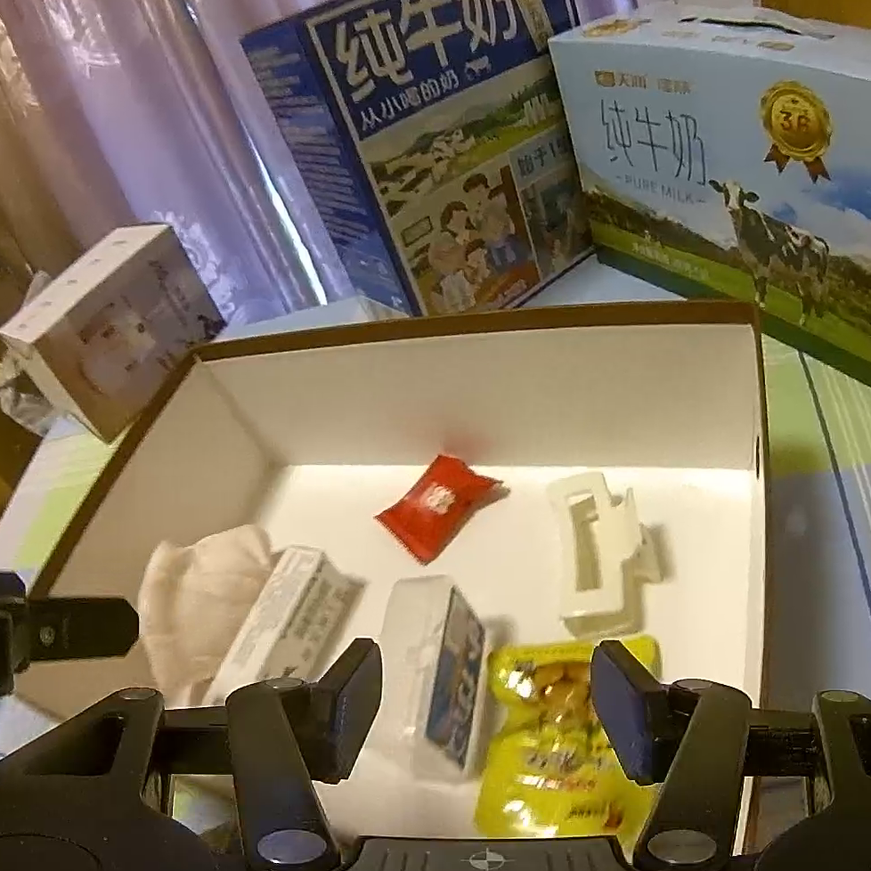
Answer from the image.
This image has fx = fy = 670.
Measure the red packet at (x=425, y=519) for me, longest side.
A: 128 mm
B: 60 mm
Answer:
B: 60 mm
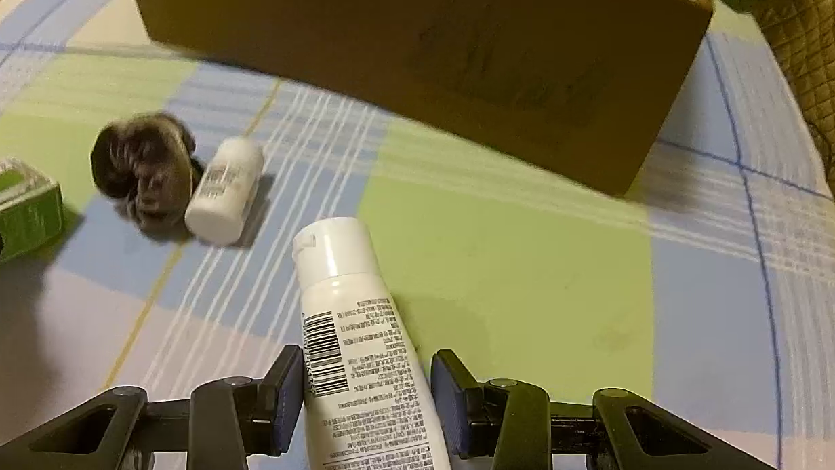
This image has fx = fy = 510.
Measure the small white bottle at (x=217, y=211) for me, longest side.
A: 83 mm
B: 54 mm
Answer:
B: 54 mm
